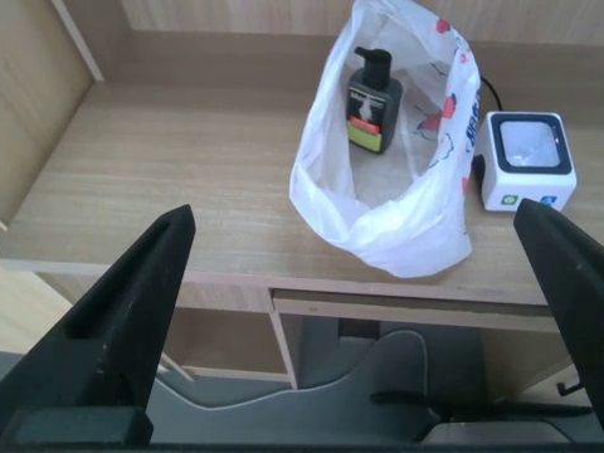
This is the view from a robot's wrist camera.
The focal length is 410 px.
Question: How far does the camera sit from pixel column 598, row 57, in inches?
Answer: 26 in, roughly.

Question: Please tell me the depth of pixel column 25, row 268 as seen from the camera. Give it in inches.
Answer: Its depth is about 19 in.

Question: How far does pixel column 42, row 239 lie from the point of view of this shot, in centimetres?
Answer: Estimated at 49 cm.

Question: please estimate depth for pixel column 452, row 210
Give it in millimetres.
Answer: Pixel column 452, row 210 sits about 400 mm away.

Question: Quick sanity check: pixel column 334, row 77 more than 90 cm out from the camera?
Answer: nope

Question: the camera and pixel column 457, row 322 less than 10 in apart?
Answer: nope

